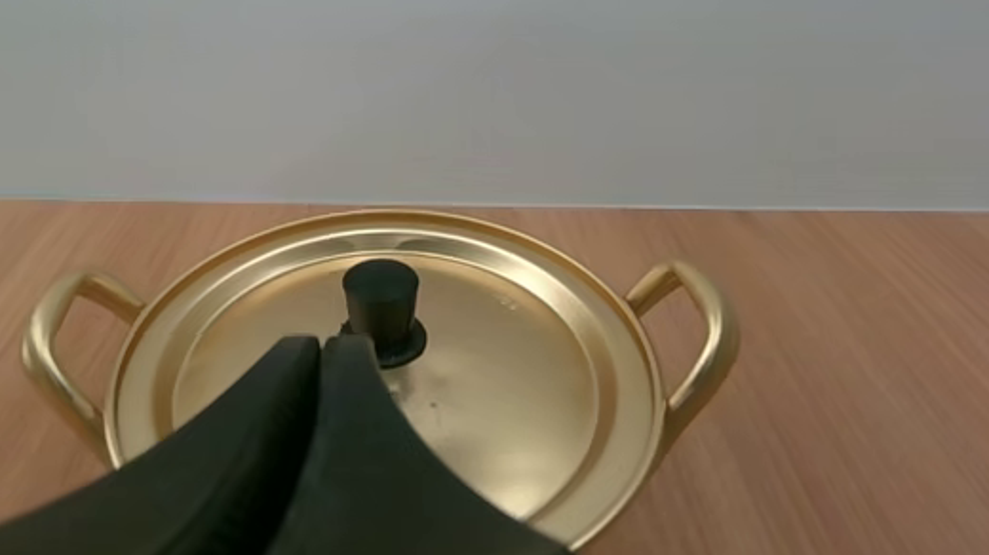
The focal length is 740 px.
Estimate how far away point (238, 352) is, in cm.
23.7
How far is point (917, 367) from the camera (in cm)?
32.3
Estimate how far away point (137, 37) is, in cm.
39.3
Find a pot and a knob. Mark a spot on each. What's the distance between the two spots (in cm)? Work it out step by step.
Pot: at (716, 341), depth ≈ 20.8 cm
Knob: at (379, 305), depth ≈ 21.3 cm
Difference in the image plane ≈ 9.5 cm
Depth difference = 21.3 - 20.8 = 0.5 cm
Total distance = √(difference in the image plane² + depth difference²) = √(9.5² + 0.5²) = 9.5 cm
